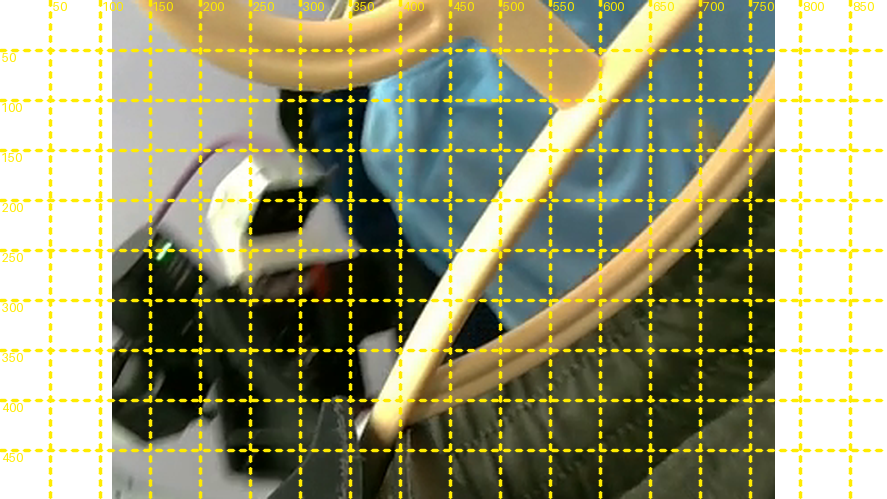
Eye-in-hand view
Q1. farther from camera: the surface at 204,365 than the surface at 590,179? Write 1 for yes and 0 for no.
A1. 0

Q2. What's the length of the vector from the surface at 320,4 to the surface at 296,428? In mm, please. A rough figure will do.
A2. 633 mm

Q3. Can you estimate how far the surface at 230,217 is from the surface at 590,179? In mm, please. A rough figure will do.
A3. 306 mm

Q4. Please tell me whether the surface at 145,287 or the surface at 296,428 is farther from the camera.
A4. the surface at 145,287

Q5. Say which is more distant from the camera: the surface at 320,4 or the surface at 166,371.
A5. the surface at 320,4

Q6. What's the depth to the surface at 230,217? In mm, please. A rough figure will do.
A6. 365 mm

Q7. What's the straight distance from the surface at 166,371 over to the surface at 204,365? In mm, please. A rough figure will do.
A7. 26 mm

